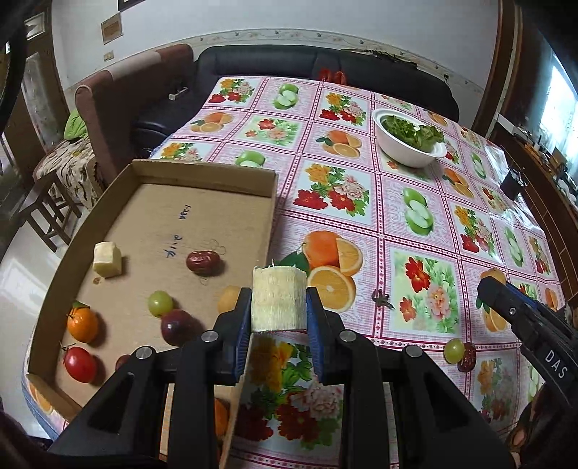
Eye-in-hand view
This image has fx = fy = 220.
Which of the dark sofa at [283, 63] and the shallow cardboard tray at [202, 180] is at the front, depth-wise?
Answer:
The shallow cardboard tray
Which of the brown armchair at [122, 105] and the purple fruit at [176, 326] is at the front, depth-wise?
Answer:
The purple fruit
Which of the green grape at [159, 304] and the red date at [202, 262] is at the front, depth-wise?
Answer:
The green grape
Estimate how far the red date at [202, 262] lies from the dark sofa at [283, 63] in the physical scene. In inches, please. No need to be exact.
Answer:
About 56 in
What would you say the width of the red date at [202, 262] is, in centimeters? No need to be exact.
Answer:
About 2 cm
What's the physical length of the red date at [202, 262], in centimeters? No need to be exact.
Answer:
About 3 cm
